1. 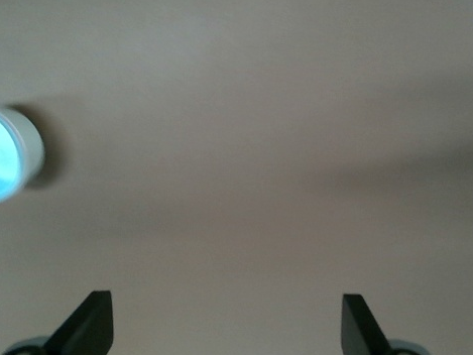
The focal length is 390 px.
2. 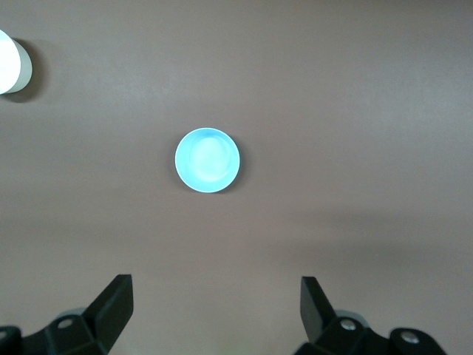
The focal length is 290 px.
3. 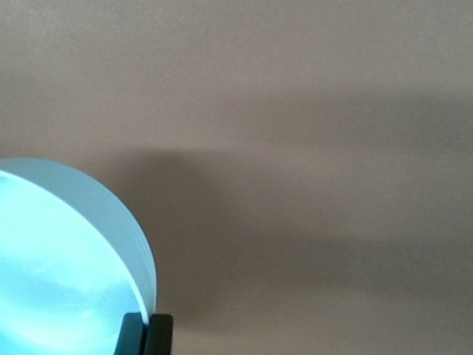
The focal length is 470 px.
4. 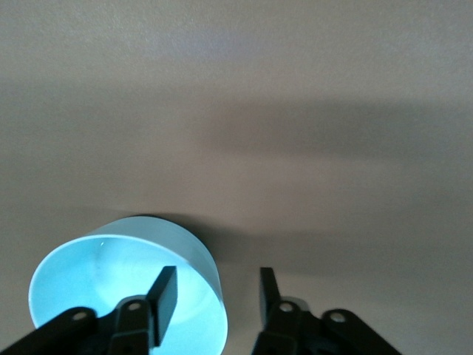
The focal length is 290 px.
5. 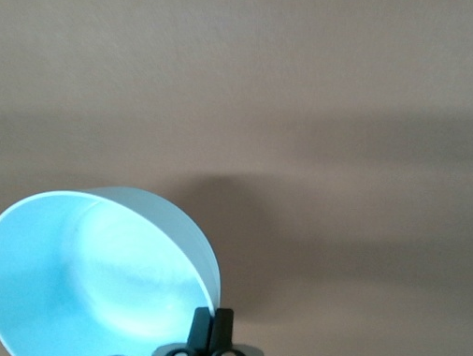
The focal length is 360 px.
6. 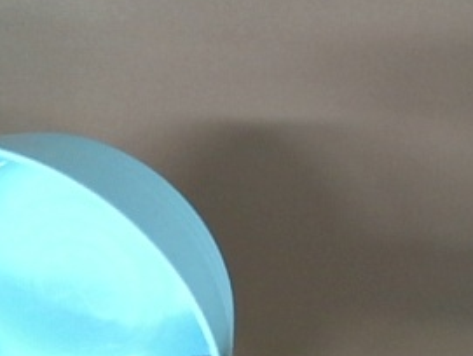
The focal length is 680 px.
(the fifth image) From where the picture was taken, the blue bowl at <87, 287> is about eight inches away.
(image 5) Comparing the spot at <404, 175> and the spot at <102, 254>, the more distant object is the spot at <404, 175>.
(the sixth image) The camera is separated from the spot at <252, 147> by eleven inches.
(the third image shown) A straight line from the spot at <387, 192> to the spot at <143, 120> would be six inches long.
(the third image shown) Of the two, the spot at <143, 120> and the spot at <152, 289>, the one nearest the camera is the spot at <152, 289>.
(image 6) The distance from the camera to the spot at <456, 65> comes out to ten inches.
